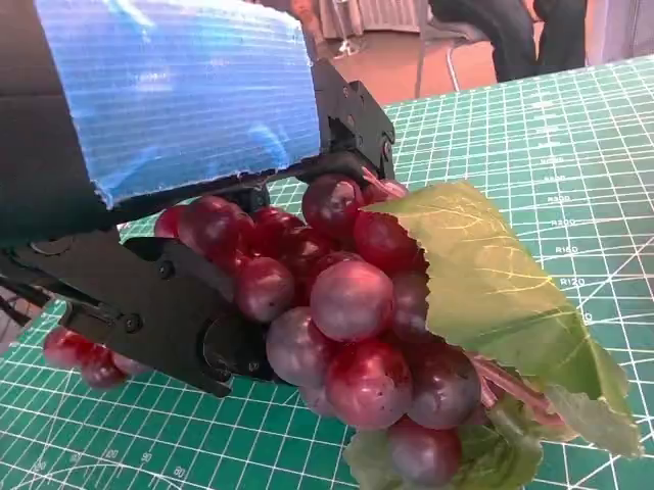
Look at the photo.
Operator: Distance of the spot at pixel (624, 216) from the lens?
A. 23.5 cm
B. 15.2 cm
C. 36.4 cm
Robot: B.
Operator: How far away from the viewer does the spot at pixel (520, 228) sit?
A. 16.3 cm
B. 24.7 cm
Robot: A.
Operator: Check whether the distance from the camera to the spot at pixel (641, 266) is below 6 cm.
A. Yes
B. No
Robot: B.
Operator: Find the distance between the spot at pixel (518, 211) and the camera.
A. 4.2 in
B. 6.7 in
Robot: B.
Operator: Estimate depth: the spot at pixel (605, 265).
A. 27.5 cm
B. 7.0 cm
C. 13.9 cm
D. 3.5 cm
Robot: C.
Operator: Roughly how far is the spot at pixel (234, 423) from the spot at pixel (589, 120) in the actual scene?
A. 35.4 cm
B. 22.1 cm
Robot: B.
